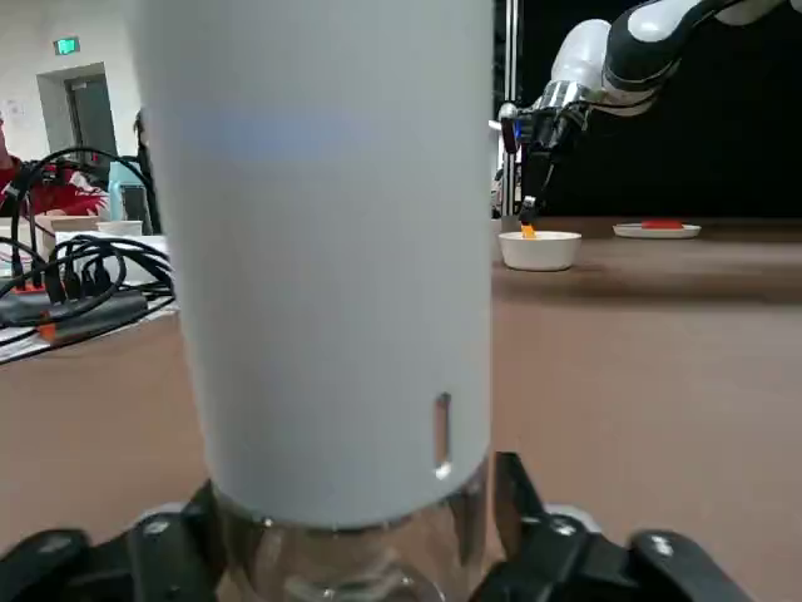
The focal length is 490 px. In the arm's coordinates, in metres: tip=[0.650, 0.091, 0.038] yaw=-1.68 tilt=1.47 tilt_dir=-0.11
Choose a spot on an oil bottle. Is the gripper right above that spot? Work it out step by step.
Oil bottle: at (312, 251)
Spot straight below the gripper: (384, 561)
Gap right in the picture ≈ -0.001 m
Gap up in the picture ≈ -0.064 m (measured in the arm's xy plane; from this camera angle, the point appears above the landing spot)
Picture right, in the arm's axes = (cos(yaw), sin(yaw)) = (cos(-1.68), sin(-1.68)) = (-0.109, -0.994)
Picture up, in the arm's axes = (-sin(yaw), cos(yaw)) = (0.994, -0.109)
Move = gap right * picture right + gap up * picture up = -0.001 * (-0.109, -0.994) + (-0.064) * (0.994, -0.109) = (-0.064, 0.008) m
Goal = tip + move = (0.650, 0.091) + (-0.064, 0.008) = (0.586, 0.099) m
Distance to move = sqrt((-0.064)^2 + 0.008^2) = 0.064 m
Lined up (within 0.02 m)? 0.064 >= 0.02, so no
